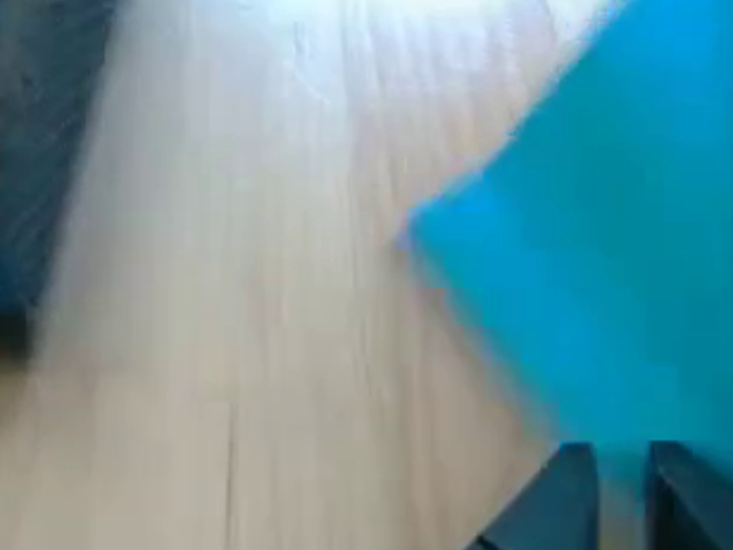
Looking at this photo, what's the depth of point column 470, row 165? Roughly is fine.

The camera is 0.13 meters from point column 470, row 165.

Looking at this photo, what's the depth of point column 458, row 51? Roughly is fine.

The camera is 0.15 meters from point column 458, row 51.

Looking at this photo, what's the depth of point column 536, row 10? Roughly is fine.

The camera is 0.16 meters from point column 536, row 10.

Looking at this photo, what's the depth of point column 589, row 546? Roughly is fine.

The camera is 0.07 meters from point column 589, row 546.

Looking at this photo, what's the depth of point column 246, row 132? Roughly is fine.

The camera is 0.13 meters from point column 246, row 132.

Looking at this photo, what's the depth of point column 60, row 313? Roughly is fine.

The camera is 0.11 meters from point column 60, row 313.

